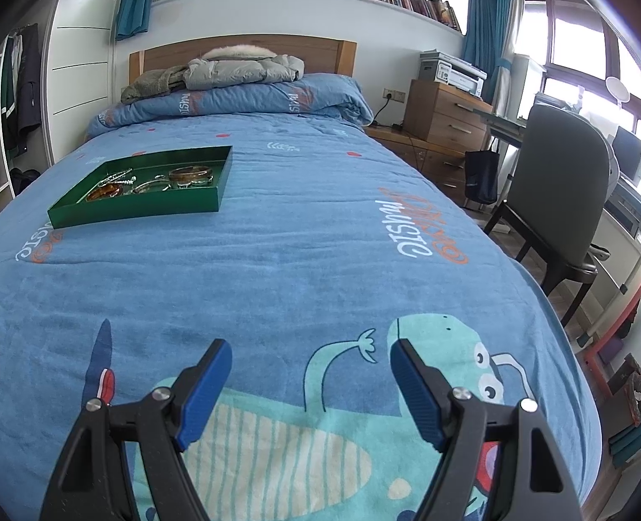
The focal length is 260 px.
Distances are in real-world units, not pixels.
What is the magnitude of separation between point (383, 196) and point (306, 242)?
0.652ft

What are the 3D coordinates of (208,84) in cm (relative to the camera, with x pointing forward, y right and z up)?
(94.1, -53.0, 86.0)

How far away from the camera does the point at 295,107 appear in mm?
1091

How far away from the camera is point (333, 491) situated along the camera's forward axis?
10.3 cm

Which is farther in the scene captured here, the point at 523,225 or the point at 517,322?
the point at 523,225

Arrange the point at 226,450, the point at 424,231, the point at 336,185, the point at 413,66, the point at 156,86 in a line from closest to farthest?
1. the point at 226,450
2. the point at 424,231
3. the point at 336,185
4. the point at 156,86
5. the point at 413,66

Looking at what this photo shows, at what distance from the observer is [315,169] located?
479 mm

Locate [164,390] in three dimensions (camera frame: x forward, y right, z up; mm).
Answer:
(66, -52, -43)

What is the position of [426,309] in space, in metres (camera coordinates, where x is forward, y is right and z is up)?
(0.217, 0.096, -0.044)

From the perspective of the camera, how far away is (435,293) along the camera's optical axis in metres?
0.236

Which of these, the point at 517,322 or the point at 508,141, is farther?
the point at 508,141

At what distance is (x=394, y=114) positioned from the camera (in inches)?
64.55

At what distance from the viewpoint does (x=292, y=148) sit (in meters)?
0.594

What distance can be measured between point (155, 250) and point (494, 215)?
1.104 meters

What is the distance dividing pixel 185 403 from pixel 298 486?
0.097 meters

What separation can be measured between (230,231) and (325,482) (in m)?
0.255

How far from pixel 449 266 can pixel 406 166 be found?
458 mm

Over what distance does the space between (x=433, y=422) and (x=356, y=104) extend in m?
1.375

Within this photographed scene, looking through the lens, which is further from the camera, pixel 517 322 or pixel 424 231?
pixel 424 231

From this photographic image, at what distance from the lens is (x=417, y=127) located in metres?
1.491

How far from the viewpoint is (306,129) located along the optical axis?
82.2 cm

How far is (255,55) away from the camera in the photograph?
1.030 m

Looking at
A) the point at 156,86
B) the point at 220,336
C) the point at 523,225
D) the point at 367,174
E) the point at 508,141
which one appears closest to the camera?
the point at 220,336
